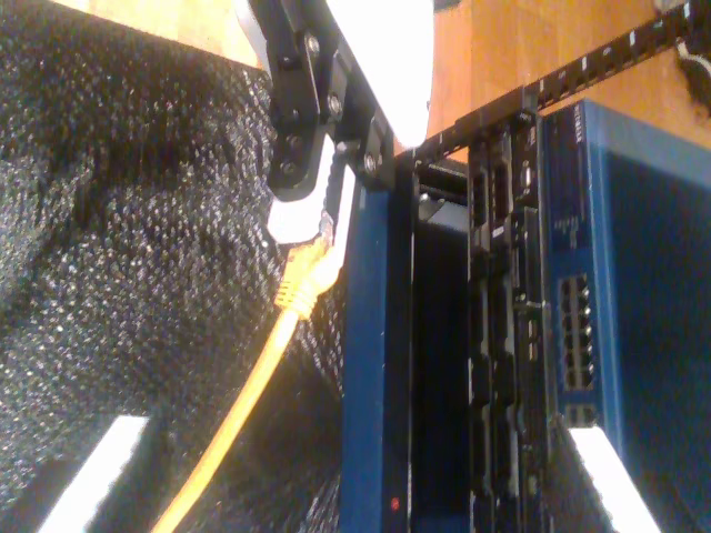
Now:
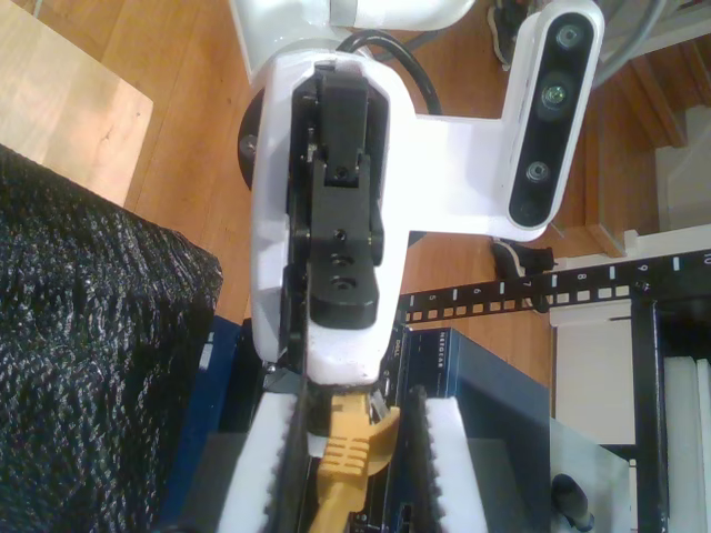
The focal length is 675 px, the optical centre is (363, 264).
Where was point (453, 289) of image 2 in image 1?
[582, 58]
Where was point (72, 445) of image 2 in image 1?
[254, 278]
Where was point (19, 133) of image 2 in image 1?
[150, 24]
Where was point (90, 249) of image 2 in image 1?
[227, 106]
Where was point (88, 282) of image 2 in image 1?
[233, 136]
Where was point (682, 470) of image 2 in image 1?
out of view
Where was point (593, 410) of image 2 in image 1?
out of view
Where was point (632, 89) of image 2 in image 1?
out of view
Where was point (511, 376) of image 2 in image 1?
[671, 145]
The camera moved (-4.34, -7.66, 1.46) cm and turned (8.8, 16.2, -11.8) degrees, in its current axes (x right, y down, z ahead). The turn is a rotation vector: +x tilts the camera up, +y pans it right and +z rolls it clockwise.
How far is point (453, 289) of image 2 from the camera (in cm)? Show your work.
Same point in image 1: (582, 58)
Lens distortion: small
Without the rotation = (582, 58) rotated by (-8.8, -16.2, 11.8) degrees = (405, 201)
Disparity in y = 201 - 289 = -88 px
Pixels from centre = 201 - 264 = -63 px
Depth = (focal length * move down - pixels from centre * move ahead) / disparity = (675 * (-7.66) - (-63) * 1.46) / (-88) = (-5170.5 - (-91.98)) / (-88) = -5078.52 / (-88) = 57.7 cm
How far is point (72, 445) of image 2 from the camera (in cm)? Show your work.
Same point in image 1: (254, 278)
Lens distortion: small
Without the rotation = (254, 278) rotated by (-8.8, -16.2, 11.8) degrees = (29, 343)
Disparity in y = 343 - 445 = -102 px
Pixels from centre = 343 - 264 = 79 px
Depth = (focal length * move down - pixels from centre * move ahead) / disparity = (675 * (-7.66) - 79 * 1.46) / (-102) = (-5170.5 - 115.34) / (-102) = -5285.84 / (-102) = 51.8 cm
